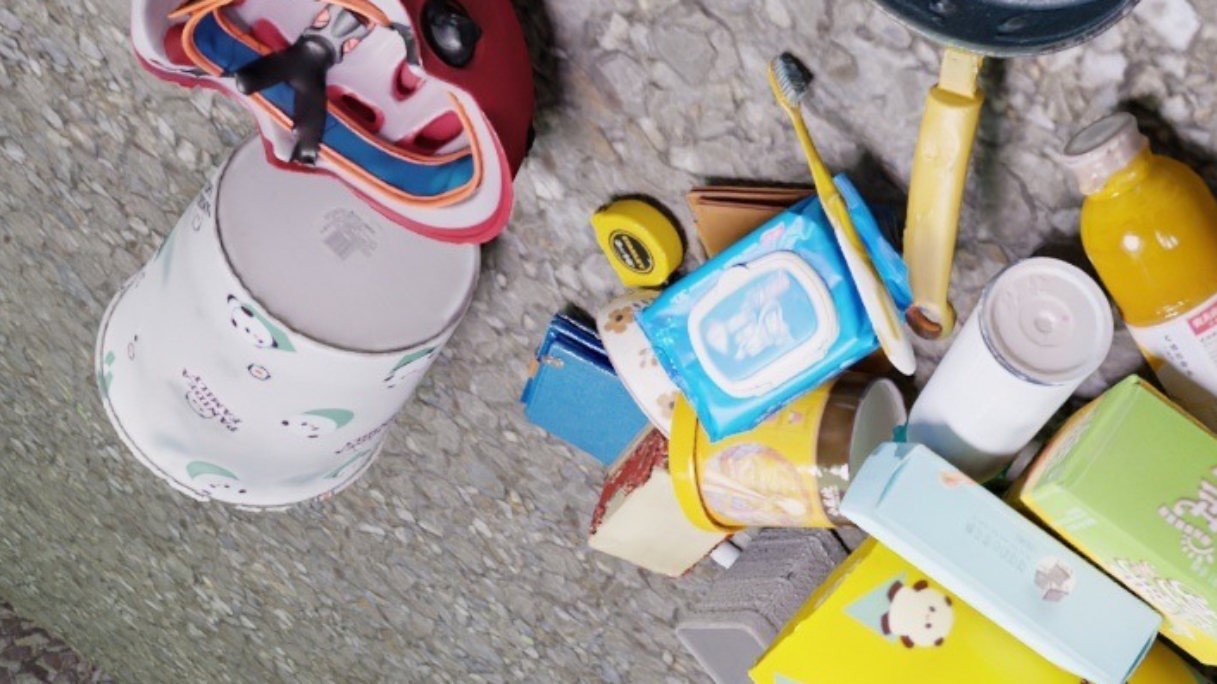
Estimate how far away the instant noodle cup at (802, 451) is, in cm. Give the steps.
Opposite edges: (668, 459), (904, 422)
Physical size parallel to the image plane ≈ 14.7 cm
Apparent size = √((904 − 668)² + (459 − 422)²) = 239 px
Focal length ≈ 1580 px
Distance = focal length × physical size ÷ apparent size = 1580 × 14.7 ÷ 239 = 97.2 cm
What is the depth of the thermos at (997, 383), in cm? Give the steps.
Opposite edges: (1082, 269), (954, 465)
Physical size parallel to the image plane ≈ 12.8 cm
Apparent size = √((1082 − 954)² + (465 − 269)²) = 234 px
Distance = focal length × physical size ÷ apparent size = 1580 × 12.8 ÷ 234 = 86.4 cm
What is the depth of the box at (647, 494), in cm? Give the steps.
Opposite edges: (617, 458), (689, 571)
Physical size parallel to the image plane ≈ 9.8 cm
Apparent size = √((689 − 617)² + (571 − 458)²) = 134 px
Distance = focal length × physical size ÷ apparent size = 1580 × 9.8 ÷ 134 = 115.6 cm
